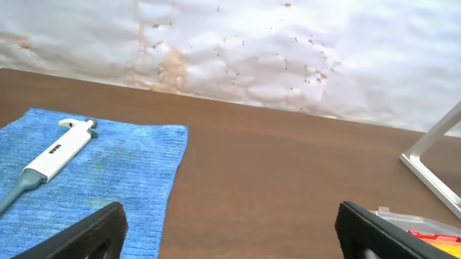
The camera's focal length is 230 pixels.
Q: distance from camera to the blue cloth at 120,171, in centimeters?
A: 34.0 centimetres
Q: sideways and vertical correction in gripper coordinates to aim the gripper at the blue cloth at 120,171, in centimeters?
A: 16.6 centimetres left, 13.1 centimetres down
